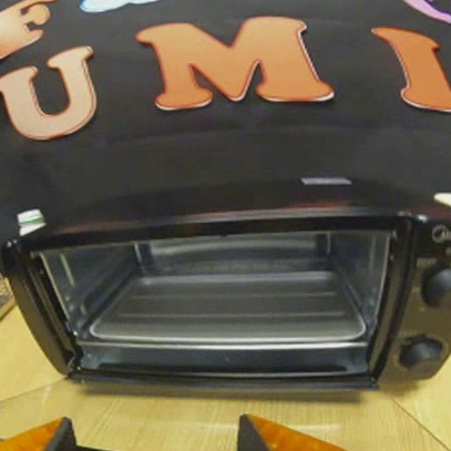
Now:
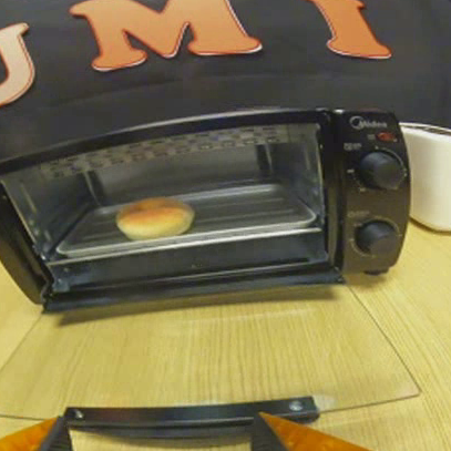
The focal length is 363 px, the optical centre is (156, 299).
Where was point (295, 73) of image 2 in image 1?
[365, 126]
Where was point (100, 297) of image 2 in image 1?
[127, 378]
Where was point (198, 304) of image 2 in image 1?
[227, 397]
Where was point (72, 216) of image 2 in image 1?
[113, 285]
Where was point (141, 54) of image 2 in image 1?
[207, 95]
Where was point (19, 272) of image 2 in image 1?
[48, 342]
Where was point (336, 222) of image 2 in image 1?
[385, 334]
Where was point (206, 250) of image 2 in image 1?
[244, 353]
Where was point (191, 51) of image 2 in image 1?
[259, 95]
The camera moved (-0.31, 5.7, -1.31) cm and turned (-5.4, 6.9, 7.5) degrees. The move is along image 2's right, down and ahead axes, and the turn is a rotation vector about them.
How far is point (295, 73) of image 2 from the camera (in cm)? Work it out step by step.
Same point in image 1: (365, 126)
Lens distortion: too large to triangulate
Depth by eye ≈ 54.3 cm
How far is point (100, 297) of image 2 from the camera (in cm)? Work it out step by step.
Same point in image 1: (127, 378)
Lens distortion: too large to triangulate
Depth by eye ≈ 32.5 cm
